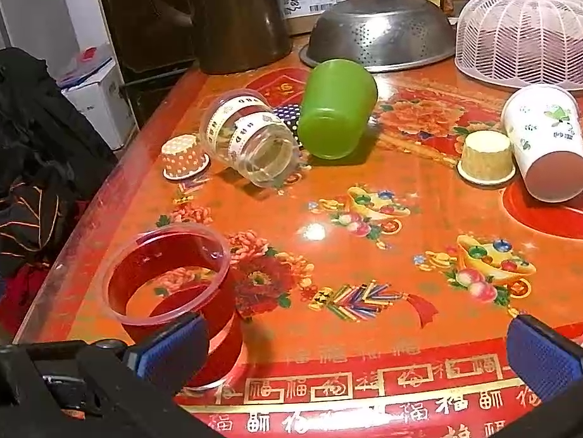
<question>If the white paper cup at <549, 141> got shoved toward the green cup at <337, 109>, would it move to the right from the camera's view?</question>
<answer>no</answer>
<question>Suppose the picture is mirrored top-to-bottom. Is the green cup at <337, 109> then to the right or left of the white paper cup at <549, 141>?</question>
<answer>left</answer>
